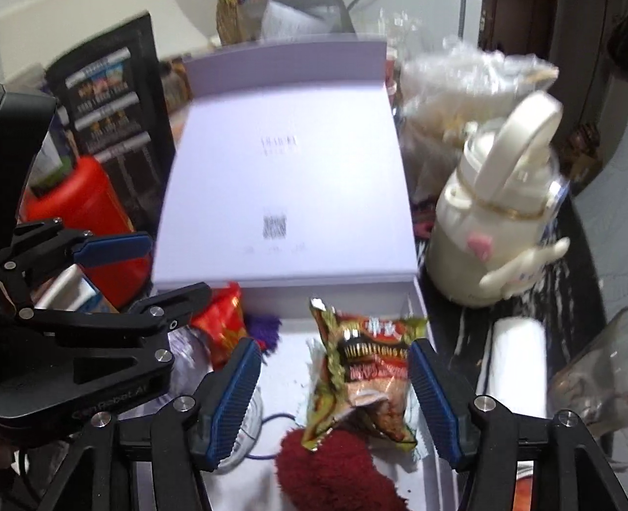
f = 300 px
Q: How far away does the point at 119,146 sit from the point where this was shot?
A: Depth: 272 millimeters.
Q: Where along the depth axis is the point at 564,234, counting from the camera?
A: Approximately 319 millimeters.
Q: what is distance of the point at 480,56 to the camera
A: About 240 millimeters.
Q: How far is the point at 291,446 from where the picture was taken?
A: 132 millimeters.
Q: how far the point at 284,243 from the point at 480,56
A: About 289 millimeters, straight-line.
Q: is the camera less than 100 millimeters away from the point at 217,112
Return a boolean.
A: false
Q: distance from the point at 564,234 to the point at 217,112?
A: About 477 millimeters.
